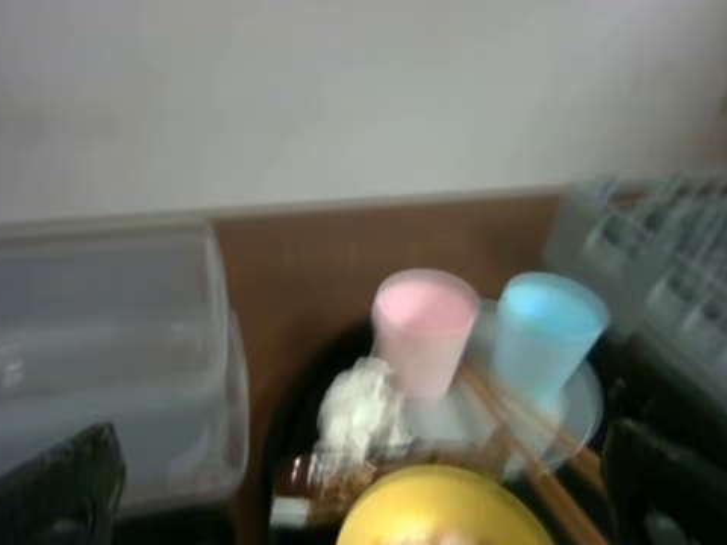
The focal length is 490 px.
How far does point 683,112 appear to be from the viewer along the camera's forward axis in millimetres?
791

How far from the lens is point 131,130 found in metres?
0.569

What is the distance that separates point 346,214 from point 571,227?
0.932 ft

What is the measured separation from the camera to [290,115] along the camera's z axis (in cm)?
61.0

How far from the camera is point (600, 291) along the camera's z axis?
1.689 feet

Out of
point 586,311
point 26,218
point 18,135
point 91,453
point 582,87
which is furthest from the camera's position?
point 582,87

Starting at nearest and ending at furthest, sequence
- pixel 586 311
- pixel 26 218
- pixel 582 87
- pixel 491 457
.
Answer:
pixel 491 457 → pixel 586 311 → pixel 26 218 → pixel 582 87

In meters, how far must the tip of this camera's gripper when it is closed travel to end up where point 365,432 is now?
0.255

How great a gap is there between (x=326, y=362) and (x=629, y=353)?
0.909 ft

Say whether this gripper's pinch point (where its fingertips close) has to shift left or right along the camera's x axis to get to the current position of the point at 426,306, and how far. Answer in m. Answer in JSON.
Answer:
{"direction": "right", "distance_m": 0.052}

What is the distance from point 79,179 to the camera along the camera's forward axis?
22.98 inches

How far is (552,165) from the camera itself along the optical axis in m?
0.775

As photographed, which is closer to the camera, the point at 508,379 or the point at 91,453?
the point at 91,453

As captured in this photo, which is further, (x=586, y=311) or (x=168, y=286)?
(x=168, y=286)

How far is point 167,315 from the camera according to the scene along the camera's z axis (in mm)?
462

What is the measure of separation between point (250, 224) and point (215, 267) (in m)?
0.261

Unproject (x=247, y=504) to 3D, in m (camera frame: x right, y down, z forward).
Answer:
(-0.076, 0.153, 0.323)

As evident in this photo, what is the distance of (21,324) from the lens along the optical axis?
0.429 metres

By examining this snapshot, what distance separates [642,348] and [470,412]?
191 mm

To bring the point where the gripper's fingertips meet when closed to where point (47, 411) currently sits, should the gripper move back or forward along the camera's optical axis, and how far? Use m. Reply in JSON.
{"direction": "forward", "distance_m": 0.169}

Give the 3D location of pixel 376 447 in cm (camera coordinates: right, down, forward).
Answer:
(0.9, 12.1, 34.1)

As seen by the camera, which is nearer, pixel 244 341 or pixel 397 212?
pixel 244 341

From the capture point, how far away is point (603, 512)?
1.089 ft

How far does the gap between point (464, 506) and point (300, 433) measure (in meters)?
0.131

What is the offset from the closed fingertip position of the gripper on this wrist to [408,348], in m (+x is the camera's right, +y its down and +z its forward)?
(0.033, 0.022, 0.264)

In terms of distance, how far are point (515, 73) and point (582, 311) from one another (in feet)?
1.340

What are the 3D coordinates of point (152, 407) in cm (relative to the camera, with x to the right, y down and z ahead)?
(-12.3, 7.9, 28.6)
